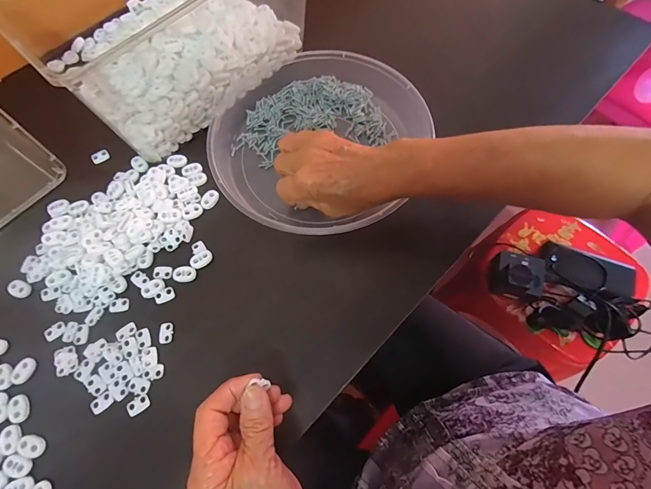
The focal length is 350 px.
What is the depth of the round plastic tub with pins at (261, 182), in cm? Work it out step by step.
Endpoints: (206, 136), (435, 136)
True size ≈ 25.6 cm
Size in the image = 435 - 206 = 229 px
Distance = focal length * true size / size in the image = 350 * 25.6 / 229 = 39.1 cm
